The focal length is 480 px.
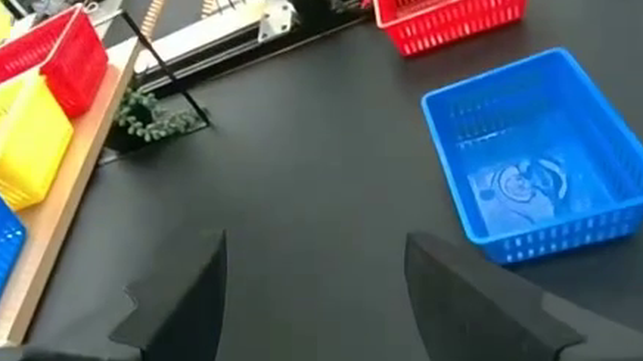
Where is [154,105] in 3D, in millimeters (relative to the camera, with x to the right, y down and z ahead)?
(-234, -105, 646)

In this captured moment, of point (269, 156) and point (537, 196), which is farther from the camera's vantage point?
point (269, 156)

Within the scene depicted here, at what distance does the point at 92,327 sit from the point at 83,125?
17.09 inches

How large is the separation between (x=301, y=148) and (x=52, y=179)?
252mm

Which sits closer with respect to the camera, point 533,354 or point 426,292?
point 533,354

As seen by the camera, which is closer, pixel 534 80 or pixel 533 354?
pixel 533 354

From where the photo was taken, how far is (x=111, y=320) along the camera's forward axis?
6.3 centimetres

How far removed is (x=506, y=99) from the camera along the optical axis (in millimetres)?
409

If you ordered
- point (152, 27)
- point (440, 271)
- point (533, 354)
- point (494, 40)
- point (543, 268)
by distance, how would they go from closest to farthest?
point (533, 354), point (440, 271), point (543, 268), point (494, 40), point (152, 27)

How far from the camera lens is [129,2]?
366.2cm

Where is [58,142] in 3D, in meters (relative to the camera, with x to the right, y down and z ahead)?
(-0.238, -0.034, 0.408)

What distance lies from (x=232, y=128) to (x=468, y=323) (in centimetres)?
54.6

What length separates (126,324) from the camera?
0.062 metres

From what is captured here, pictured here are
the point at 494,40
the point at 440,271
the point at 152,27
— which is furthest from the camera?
the point at 152,27

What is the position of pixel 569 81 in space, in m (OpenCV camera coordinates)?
(0.188, -0.076, 0.381)

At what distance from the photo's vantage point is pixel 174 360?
67mm

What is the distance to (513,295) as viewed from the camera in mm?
76

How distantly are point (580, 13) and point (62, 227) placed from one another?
0.519 meters

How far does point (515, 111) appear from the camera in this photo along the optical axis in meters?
0.417

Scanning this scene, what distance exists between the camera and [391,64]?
1.834ft

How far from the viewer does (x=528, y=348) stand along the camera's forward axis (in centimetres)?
6.6

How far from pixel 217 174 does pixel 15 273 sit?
257mm
